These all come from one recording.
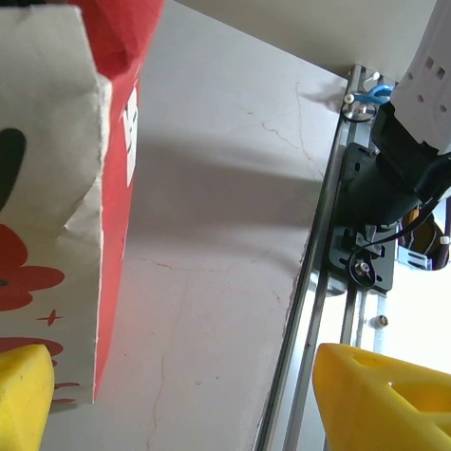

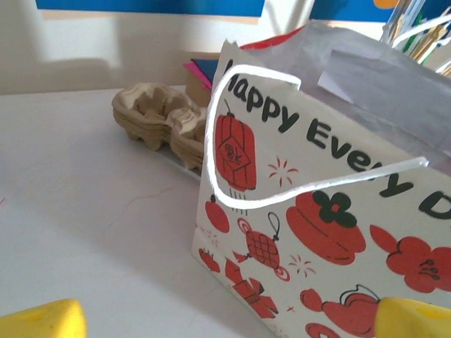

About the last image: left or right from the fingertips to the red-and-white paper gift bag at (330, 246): right
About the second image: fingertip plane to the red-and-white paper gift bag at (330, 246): 11.3cm
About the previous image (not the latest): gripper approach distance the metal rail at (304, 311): 19.9cm
